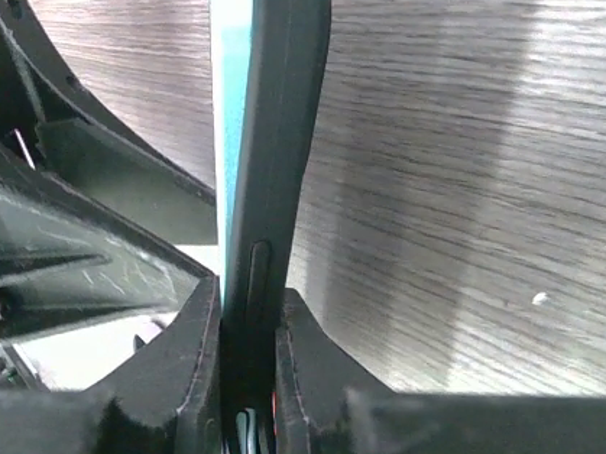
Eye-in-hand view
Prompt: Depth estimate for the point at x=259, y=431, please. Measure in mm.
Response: 117 mm

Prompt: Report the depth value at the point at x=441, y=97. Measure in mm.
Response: 144 mm

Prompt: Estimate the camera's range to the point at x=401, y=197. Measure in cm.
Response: 16.1 cm

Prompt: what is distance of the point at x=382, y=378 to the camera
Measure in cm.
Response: 18.4 cm

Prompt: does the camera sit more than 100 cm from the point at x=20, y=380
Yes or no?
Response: No

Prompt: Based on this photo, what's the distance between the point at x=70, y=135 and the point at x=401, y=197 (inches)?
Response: 4.5 in

